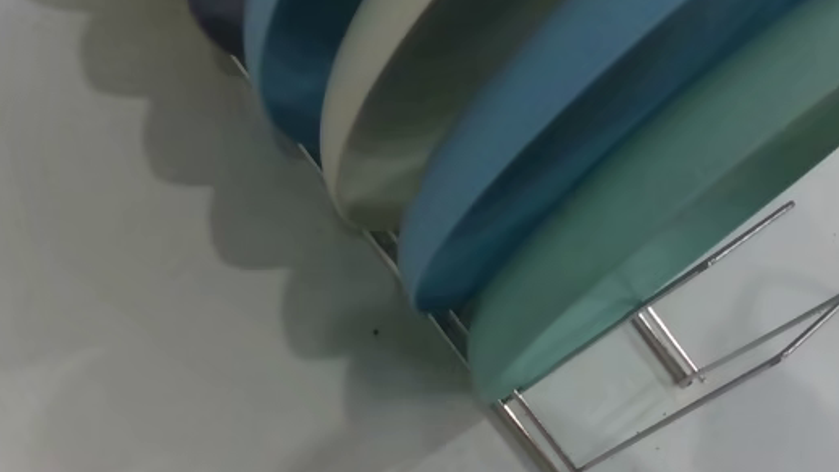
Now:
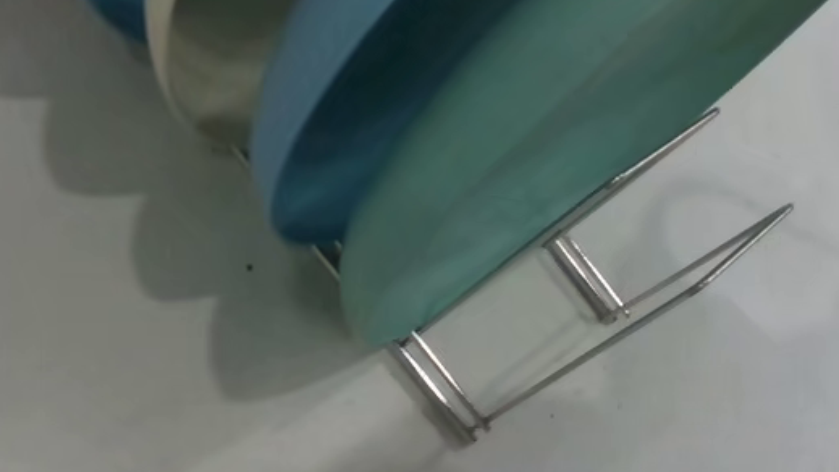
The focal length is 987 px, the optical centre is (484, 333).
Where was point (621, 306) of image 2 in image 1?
[696, 371]
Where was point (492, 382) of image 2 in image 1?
[583, 437]
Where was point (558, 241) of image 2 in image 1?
[641, 314]
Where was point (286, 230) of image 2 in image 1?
[423, 297]
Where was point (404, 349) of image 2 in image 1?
[507, 406]
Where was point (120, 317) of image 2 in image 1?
[270, 371]
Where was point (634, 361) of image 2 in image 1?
[710, 423]
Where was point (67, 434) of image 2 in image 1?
[227, 469]
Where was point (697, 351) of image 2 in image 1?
[767, 416]
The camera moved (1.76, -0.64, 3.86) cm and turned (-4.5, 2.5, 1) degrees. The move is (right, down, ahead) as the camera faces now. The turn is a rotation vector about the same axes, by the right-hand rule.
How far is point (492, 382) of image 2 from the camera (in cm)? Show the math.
Match in image 1: (583, 437)
Lens distortion: small
With the camera's turn undone = (583, 437) rotated by (4.5, -2.5, -1) degrees = (540, 358)
Parallax in x = 540 - 492 = 48 px
Pixels from centre = 540 - 484 = 56 px
Depth = (focal length * move right - pixels from centre * move ahead) / parallax = (987 * 1.76 - 56 * 3.86) / 48 = (1737.12 - 216.16) / 48 = 1520.96 / 48 = 31.7 cm
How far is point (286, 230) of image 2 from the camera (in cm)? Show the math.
Match in image 1: (423, 297)
Lens distortion: small
With the camera's turn undone = (423, 297) rotated by (4.5, -2.5, -1) degrees = (378, 220)
Parallax in x = 378 - 286 = 92 px
Pixels from centre = 378 - 484 = -106 px
Depth = (focal length * move right - pixels from centre * move ahead) / parallax = (987 * 1.76 - (-106) * 3.86) / 92 = (1737.12 - (-409.16)) / 92 = 2146.28 / 92 = 23.3 cm
